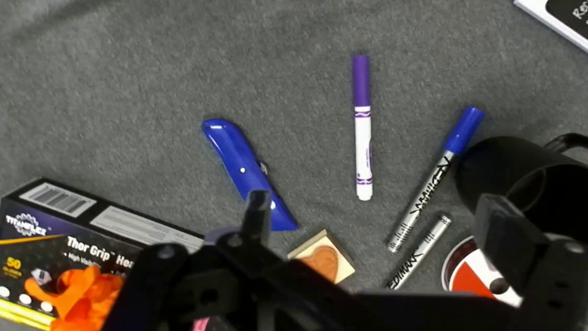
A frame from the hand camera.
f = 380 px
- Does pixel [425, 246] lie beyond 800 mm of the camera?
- No.
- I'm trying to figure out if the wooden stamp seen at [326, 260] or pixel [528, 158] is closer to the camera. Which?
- Pixel [528, 158].
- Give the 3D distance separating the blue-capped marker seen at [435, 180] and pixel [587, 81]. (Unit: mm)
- 163 mm.
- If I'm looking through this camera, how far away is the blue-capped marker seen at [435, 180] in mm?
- 364 mm.
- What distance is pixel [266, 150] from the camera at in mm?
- 380 mm.
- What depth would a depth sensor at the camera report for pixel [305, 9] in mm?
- 340 mm.
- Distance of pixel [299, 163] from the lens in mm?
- 382 mm.
